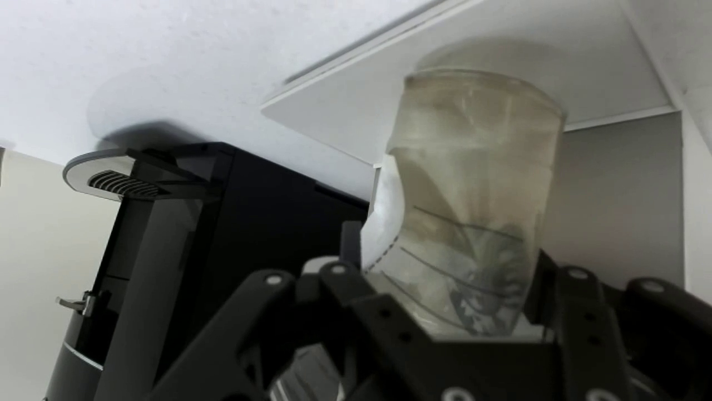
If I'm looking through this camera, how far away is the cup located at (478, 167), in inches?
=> 6.0in.
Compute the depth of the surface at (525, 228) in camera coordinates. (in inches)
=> 5.9in.
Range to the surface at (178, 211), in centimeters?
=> 38.0cm.
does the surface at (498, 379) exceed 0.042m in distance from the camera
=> Yep.
